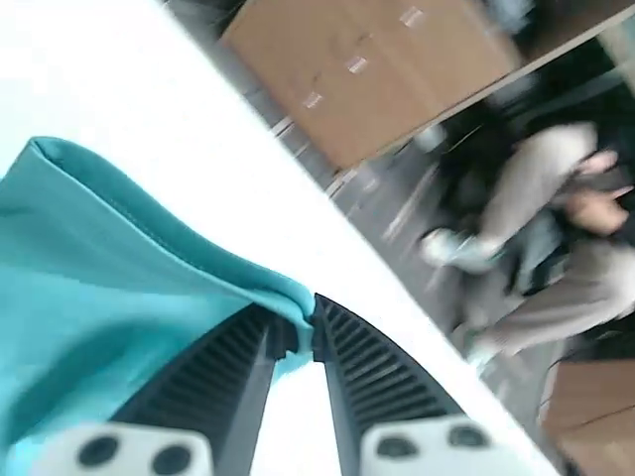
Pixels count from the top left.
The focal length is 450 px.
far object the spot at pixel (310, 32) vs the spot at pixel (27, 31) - The spot at pixel (310, 32)
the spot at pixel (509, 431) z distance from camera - 42.5 cm
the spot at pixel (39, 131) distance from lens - 24.8 cm
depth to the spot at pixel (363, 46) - 116.8 cm
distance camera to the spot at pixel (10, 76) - 24.7 cm
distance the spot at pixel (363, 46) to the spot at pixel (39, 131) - 105.1 cm
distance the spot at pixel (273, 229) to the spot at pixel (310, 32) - 103.0 cm
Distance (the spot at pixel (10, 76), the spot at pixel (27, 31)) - 3.3 cm
